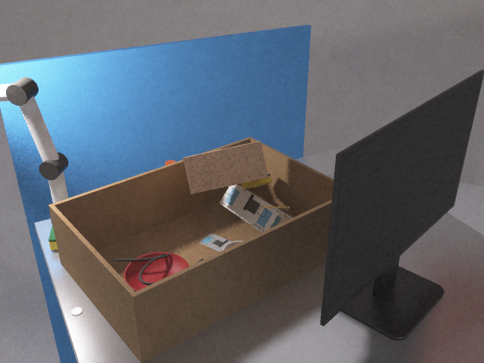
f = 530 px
Operator: Which of these is closer to the viewer: the monitor located at (395,211) or the card located at (215,242)?
Robot: The monitor.
Operator: Which is nearest the camera out of the box located at (252,209) and the spot at pixel (156,30)?
Robot: The box located at (252,209).
Operator: How far back from the lens is the spot at pixel (53,304)? No need to be exact.
Robot: Approx. 1.9 m.
Operator: Is the spot at pixel (10,93) nearer the camera than the spot at pixel (381,120) is? Reply YES or NO.
Robot: YES.
